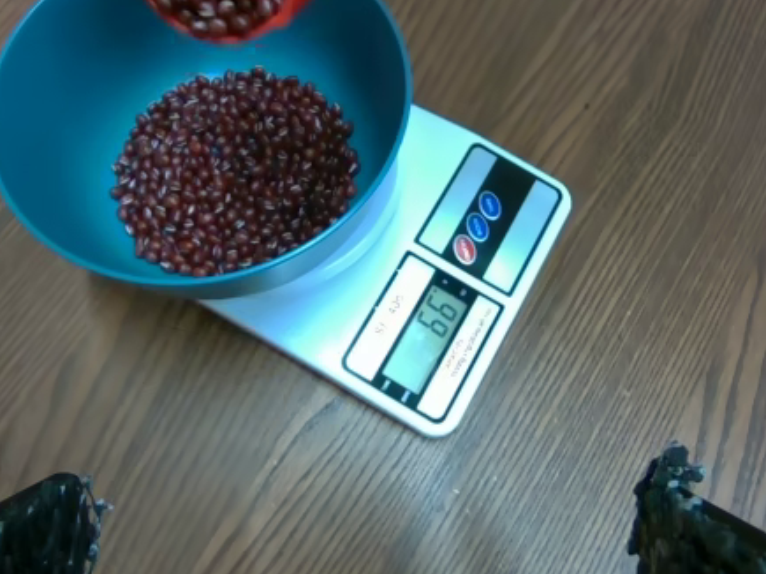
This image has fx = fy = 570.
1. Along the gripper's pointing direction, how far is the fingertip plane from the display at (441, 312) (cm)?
18.0 centimeters
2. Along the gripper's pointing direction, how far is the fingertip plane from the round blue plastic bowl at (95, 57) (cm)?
21.8 centimeters
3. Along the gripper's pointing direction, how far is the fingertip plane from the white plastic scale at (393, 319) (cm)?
17.5 centimeters
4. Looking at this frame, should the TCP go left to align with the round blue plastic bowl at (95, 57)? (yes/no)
yes
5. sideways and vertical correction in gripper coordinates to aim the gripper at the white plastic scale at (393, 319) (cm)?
right 1.1 centimeters, down 5.5 centimeters
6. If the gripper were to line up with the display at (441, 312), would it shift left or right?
right
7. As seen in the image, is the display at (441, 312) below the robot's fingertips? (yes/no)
no
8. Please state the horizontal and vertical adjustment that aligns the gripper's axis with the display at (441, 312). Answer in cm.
right 3.5 centimeters, down 5.4 centimeters
